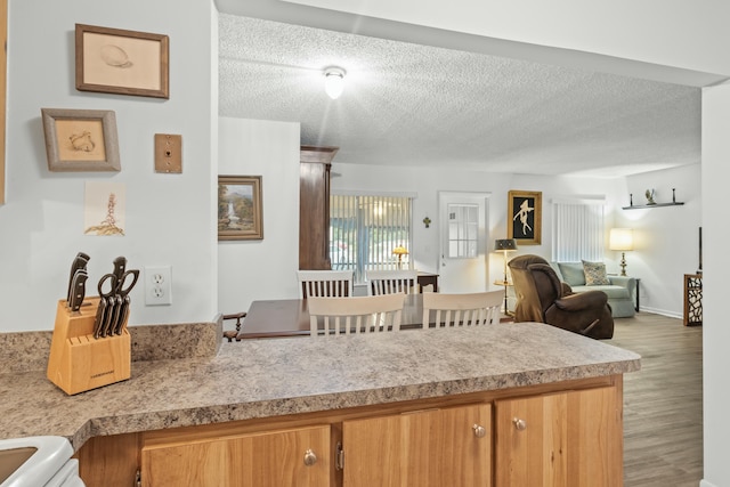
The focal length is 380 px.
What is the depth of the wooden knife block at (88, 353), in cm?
90.7
